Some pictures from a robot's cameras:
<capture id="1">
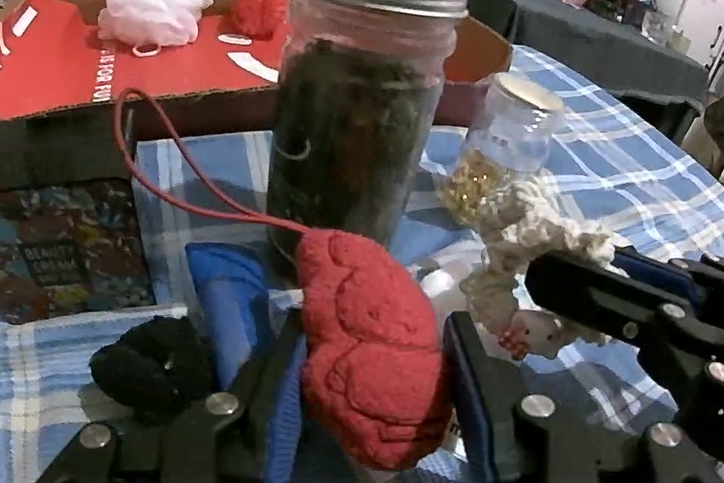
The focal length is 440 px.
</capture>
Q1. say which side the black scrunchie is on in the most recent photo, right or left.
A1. left

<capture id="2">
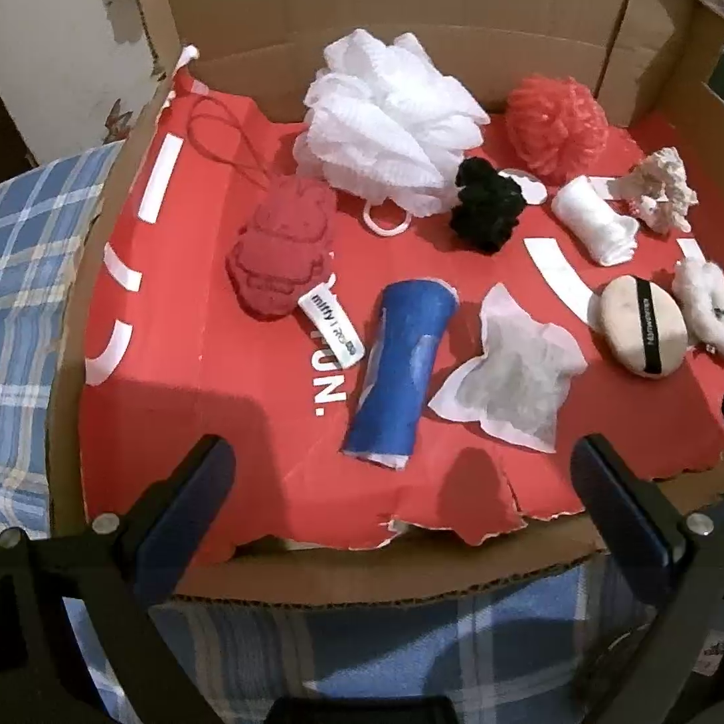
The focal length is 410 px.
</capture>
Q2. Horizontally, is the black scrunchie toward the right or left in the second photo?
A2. right

